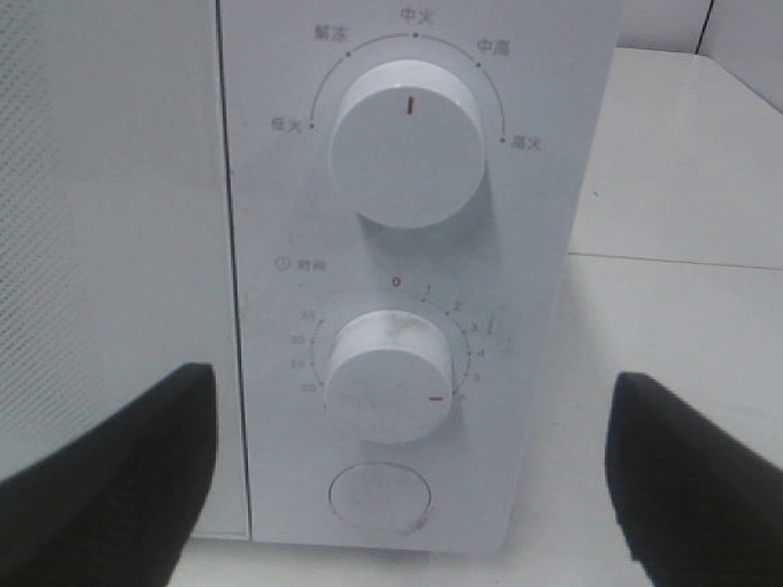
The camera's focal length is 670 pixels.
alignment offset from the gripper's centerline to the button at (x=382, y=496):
11 millimeters left, then 94 millimeters down
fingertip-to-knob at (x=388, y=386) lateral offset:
8 millimeters left
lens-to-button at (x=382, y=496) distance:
233 millimeters
